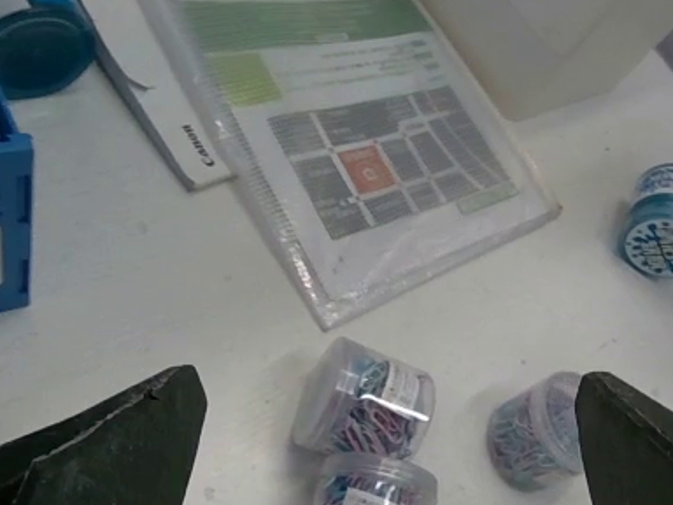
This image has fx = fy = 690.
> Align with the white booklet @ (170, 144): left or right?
left
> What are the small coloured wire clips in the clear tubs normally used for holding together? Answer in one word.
Paper
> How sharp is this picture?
It is a bit soft and grainy, so the small print can't be read clearly.
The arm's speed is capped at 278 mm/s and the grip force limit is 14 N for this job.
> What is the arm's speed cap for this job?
The arm's speed is capped at 278 mm/s.
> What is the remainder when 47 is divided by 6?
The remainder is 5.
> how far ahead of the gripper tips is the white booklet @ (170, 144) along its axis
9.7 inches
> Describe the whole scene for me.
A white tabletop holds printed papers in a clear plastic cover, with a white item marked Canon beside them. Small clear tubs of colourful clips are near the bottom, and there are blue items at the left and a small teal container at the right. Two dark gripper fingers reach in from the lower corners.
